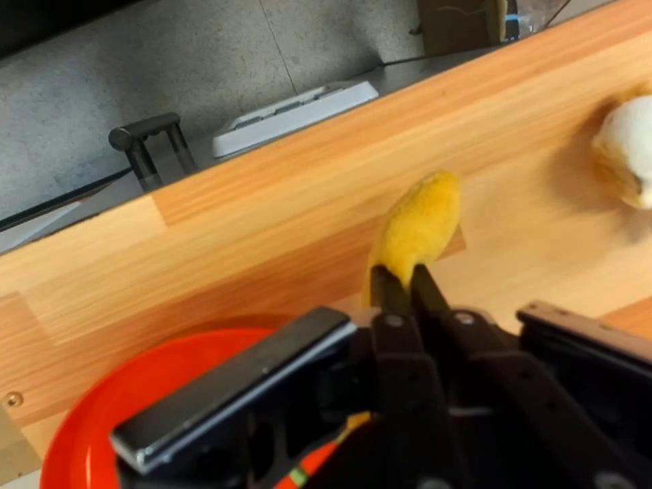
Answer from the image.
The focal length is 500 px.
what depth is the carrot @ column 420, row 221 at
A. 60.9 cm B. 16.8 cm C. 31.9 cm
Answer: B.
Tell me the distance from the viewpoint to the spot at pixel column 197, row 134.
A. 76.6 cm B. 29.0 cm C. 47.1 cm
Answer: A.
Which object has the greater depth, the spot at pixel column 168, row 411 or the spot at pixel column 569, row 263?
A. the spot at pixel column 168, row 411 B. the spot at pixel column 569, row 263
Answer: B.
Can you see whether the spot at pixel column 537, row 55 or the spot at pixel column 545, row 285 is farther from the camera?
A. the spot at pixel column 545, row 285 B. the spot at pixel column 537, row 55
Answer: A.
Measure how much further back the spot at pixel column 30, row 153 is relative to the spot at pixel column 33, row 345.
A. 52.6 cm B. 18.0 cm C. 90.1 cm D. 30.8 cm
Answer: A.
how far is it the spot at pixel column 545, row 285 to the carrot @ column 420, row 221
A. 22.1 cm B. 10.4 cm
Answer: B.
